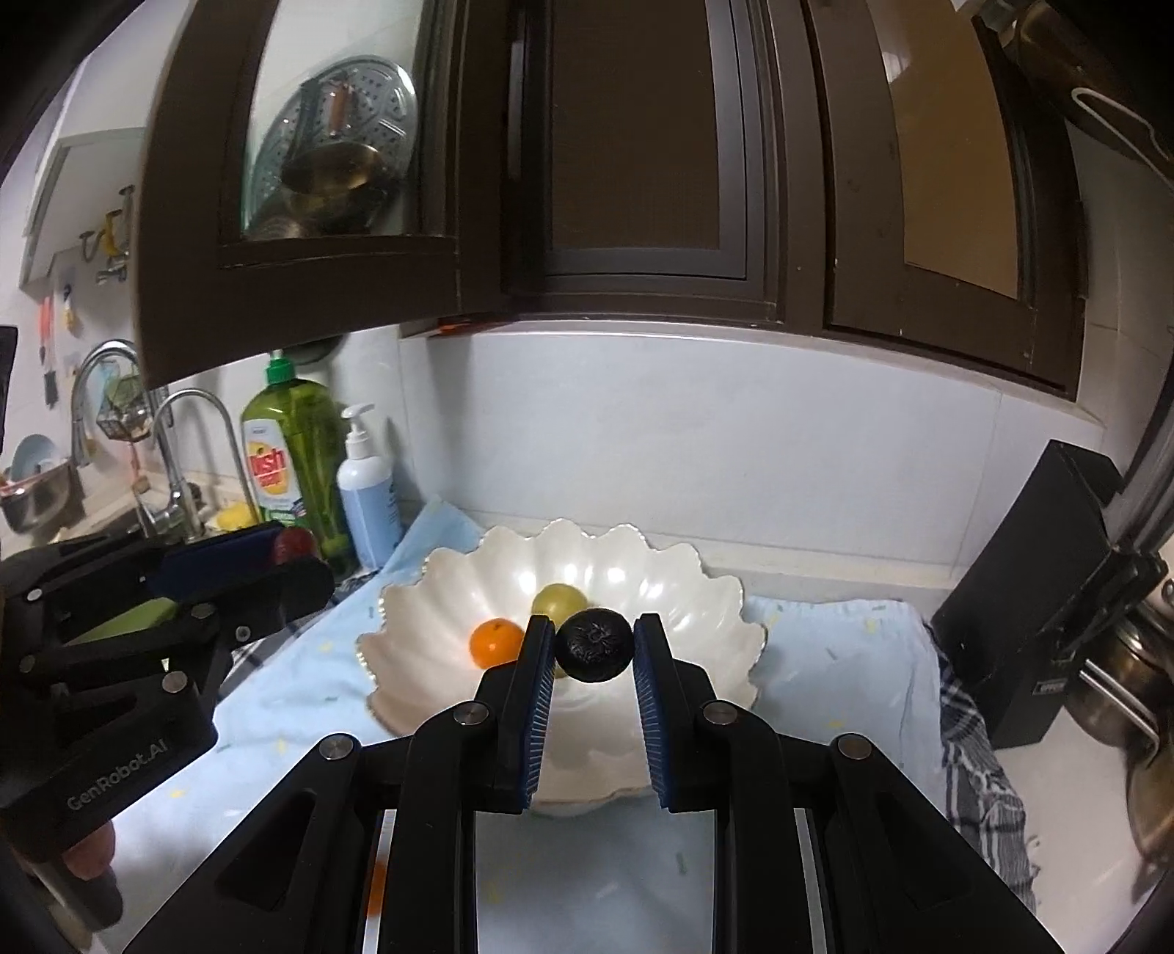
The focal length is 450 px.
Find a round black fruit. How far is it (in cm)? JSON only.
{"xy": [593, 646], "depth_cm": 11.5}
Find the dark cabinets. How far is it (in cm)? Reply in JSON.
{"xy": [632, 169], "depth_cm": 41.5}
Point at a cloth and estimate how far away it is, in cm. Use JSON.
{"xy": [844, 661], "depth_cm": 32.1}
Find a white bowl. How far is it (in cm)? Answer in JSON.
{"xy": [661, 580], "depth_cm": 38.8}
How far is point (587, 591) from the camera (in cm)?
41.1
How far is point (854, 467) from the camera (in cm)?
35.1
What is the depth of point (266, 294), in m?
0.205
